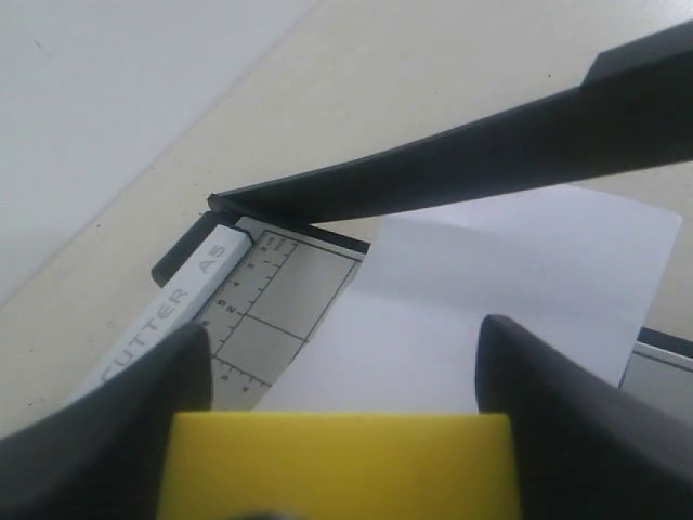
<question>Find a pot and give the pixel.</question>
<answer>pot not visible</answer>
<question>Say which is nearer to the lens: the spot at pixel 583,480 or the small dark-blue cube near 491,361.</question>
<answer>no small dark-blue cube visible</answer>
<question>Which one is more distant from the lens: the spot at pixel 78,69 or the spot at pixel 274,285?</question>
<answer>spot at pixel 78,69</answer>
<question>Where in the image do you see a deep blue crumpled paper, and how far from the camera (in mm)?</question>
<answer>no deep blue crumpled paper in view</answer>
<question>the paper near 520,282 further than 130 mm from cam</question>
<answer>yes</answer>
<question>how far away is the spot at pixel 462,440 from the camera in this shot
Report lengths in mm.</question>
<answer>79</answer>
